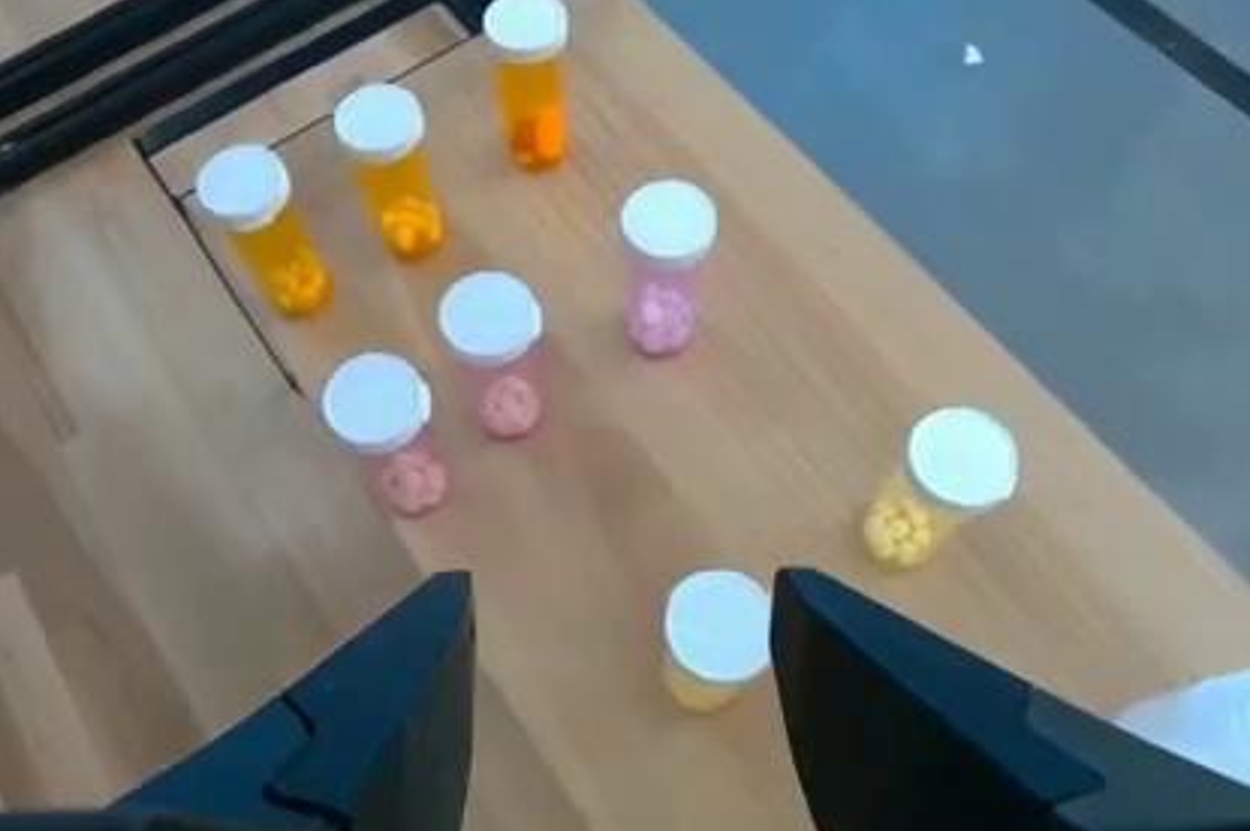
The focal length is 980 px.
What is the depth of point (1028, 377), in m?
0.31
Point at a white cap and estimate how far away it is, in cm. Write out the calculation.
Pixel: (378, 404)
Edge pixels: (341, 366), (413, 438)
Apparent size = √((413 − 341)² + (438 − 366)²) = 102 px
Actual size ≈ 2.8 cm
Depth = focal length × actual size / apparent size = 980 × 2.8 / 102 = 26.9 cm
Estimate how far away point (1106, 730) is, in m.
0.07
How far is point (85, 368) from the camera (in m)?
0.51
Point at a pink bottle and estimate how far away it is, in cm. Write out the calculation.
Pixel: (489, 308)
Edge pixels: (466, 368), (541, 336)
Apparent size = √((541 − 466)² + (368 − 336)²) = 82 px
Actual size ≈ 2.2 cm
Depth = focal length × actual size / apparent size = 980 × 2.2 / 82 = 26.3 cm
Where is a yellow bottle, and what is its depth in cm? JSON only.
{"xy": [242, 185], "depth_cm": 29.0}
